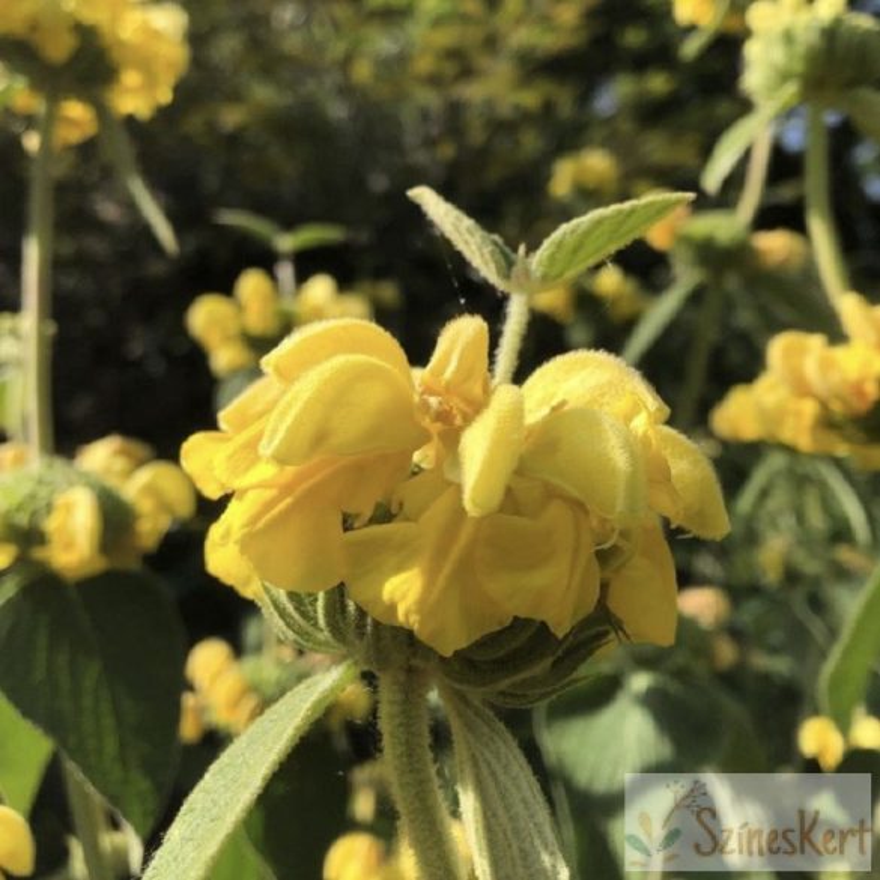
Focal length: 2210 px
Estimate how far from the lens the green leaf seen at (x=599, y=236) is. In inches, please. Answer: Approximately 12.5 inches.
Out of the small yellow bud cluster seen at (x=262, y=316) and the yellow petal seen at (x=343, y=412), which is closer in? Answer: The yellow petal.
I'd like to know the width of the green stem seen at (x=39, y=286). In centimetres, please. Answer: Approximately 0.7 centimetres.
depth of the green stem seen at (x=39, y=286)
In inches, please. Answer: Approximately 20.6 inches.
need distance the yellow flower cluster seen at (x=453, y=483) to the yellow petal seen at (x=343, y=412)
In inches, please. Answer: Approximately 0.7 inches.
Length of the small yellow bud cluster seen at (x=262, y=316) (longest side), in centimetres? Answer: Approximately 6.4 centimetres.
